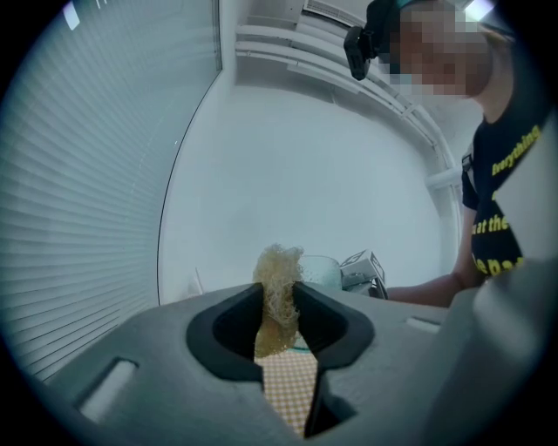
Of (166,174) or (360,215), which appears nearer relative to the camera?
(166,174)

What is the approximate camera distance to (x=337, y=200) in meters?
0.894

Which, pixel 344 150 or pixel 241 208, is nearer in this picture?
pixel 241 208

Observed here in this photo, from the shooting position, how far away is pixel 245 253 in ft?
2.433

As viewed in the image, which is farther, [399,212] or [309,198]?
[399,212]

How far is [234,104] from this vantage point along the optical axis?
860 millimetres

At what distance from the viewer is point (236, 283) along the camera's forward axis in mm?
709

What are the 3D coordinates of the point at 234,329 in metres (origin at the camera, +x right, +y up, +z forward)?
(-0.028, -0.070, 0.067)

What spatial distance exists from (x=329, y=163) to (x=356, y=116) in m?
0.877

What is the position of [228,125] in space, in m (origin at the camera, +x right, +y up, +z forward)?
(-0.369, 0.707, 0.823)

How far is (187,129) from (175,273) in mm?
715

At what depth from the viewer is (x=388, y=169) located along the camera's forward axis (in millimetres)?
1068

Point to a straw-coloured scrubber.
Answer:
[277,272]

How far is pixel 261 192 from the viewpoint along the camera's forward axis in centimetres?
80.5

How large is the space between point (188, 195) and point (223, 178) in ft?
0.796

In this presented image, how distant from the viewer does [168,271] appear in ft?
1.526

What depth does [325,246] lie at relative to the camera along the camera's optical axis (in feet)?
2.719

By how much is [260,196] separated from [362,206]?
30.90 inches
